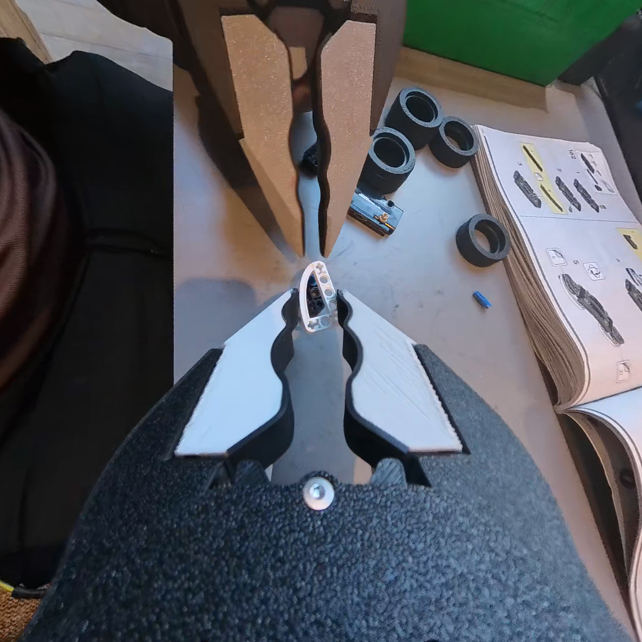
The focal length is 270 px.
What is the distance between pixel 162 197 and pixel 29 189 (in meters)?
0.097

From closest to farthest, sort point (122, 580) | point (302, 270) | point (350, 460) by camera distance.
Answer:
point (122, 580) → point (350, 460) → point (302, 270)

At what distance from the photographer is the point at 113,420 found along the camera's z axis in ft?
0.676

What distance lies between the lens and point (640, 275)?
240 millimetres

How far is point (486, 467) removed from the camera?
6.0 centimetres

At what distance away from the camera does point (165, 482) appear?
0.186 ft

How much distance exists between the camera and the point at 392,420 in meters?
0.070

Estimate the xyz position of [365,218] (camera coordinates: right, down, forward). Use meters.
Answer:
(0.033, -0.075, 0.198)

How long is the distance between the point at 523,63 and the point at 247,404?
1.445ft

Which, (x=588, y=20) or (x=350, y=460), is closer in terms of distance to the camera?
(x=350, y=460)

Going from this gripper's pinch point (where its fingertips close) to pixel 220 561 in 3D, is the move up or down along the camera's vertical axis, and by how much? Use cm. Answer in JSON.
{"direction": "down", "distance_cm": 5.2}

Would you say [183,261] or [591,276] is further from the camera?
[591,276]

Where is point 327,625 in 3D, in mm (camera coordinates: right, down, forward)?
(1, 42, 37)

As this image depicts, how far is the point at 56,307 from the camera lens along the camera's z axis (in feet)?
0.680

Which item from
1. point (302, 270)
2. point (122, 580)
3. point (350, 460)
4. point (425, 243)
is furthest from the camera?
point (425, 243)

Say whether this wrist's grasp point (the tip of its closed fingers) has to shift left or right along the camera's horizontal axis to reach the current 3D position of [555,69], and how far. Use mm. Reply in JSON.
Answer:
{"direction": "right", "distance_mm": 261}

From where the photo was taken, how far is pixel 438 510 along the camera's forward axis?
49 mm

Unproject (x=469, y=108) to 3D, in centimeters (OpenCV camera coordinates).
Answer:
(15.1, -21.5, 27.3)

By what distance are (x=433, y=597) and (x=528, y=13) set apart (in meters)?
0.419

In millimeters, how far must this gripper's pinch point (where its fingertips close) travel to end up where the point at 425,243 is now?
116

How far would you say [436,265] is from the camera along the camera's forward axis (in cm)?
21.4

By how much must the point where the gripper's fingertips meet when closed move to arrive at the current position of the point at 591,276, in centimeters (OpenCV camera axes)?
(22.3, -2.2, 6.9)

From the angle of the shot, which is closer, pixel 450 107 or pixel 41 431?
pixel 41 431

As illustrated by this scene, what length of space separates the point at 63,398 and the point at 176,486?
8.62 inches

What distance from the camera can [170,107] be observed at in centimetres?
30.0

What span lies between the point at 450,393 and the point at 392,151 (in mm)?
206

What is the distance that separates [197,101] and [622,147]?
48.8 centimetres
